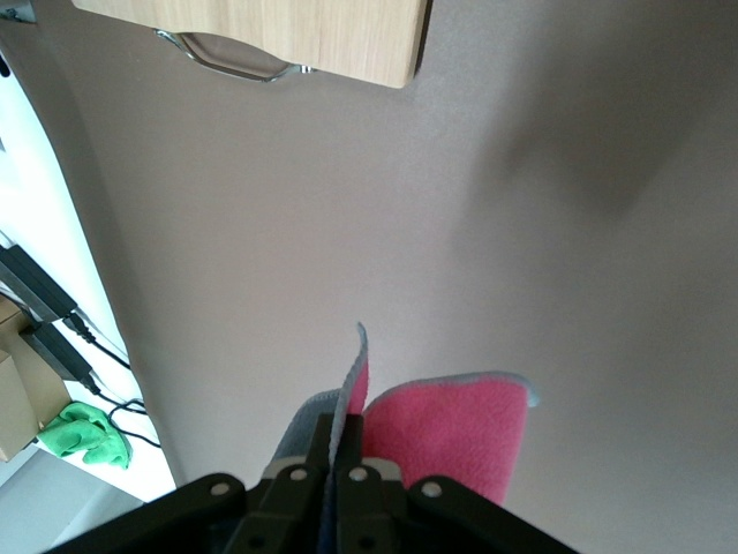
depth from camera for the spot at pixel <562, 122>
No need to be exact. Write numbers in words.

twenty-five centimetres

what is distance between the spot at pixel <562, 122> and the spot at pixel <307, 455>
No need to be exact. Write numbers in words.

twenty-two centimetres

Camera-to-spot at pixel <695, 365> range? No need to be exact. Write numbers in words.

thirty centimetres

